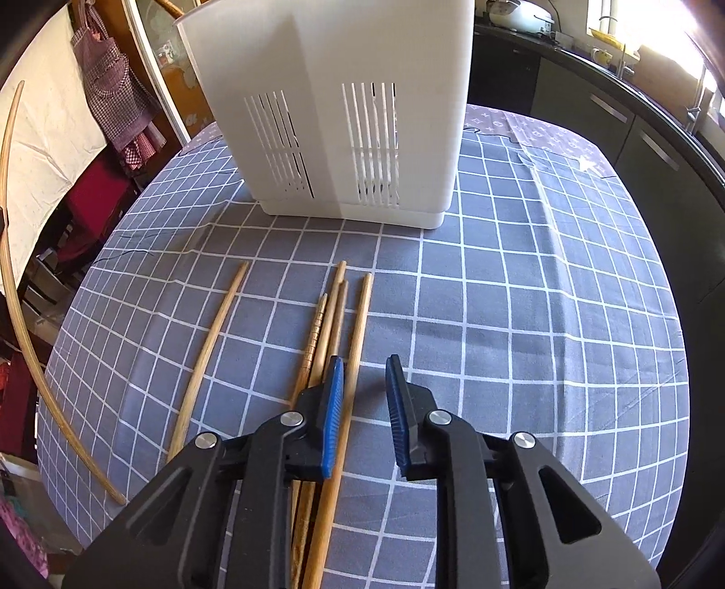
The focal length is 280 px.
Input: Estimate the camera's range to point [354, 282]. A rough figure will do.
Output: ~158 mm
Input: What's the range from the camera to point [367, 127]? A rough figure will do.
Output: ~115 mm
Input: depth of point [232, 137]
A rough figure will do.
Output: ~132 mm
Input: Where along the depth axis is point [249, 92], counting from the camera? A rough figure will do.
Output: ~103 mm
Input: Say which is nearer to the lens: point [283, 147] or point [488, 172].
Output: Point [283, 147]
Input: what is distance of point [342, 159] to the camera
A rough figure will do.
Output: ~135 mm
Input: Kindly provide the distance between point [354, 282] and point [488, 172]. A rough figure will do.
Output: ~152 mm
